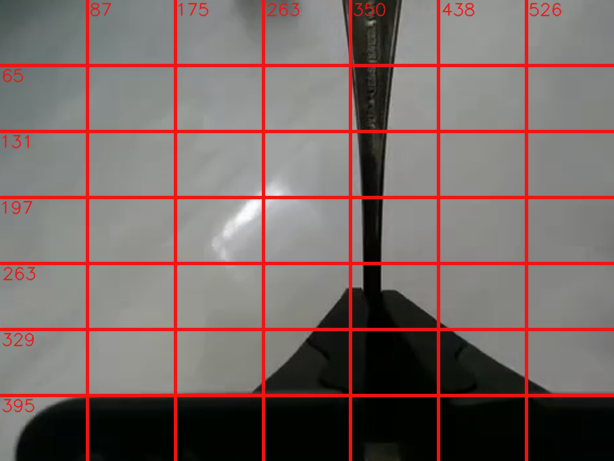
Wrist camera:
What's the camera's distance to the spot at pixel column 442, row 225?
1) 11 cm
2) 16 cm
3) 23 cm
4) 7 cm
3
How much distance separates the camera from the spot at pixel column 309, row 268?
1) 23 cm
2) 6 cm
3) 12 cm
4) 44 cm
1
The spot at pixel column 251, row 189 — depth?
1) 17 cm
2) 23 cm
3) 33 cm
2
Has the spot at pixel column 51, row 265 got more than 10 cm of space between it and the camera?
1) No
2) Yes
2
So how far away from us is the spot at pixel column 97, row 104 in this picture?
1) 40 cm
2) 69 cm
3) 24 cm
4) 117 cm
3
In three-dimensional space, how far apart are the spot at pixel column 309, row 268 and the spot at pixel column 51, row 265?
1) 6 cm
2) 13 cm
2
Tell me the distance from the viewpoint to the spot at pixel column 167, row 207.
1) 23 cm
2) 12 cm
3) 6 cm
1
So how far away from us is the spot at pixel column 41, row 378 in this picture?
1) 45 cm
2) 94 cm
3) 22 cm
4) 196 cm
3
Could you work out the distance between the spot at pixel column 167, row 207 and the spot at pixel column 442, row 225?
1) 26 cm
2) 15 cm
2
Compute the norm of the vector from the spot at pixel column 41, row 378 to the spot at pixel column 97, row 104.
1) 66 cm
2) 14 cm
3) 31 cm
2
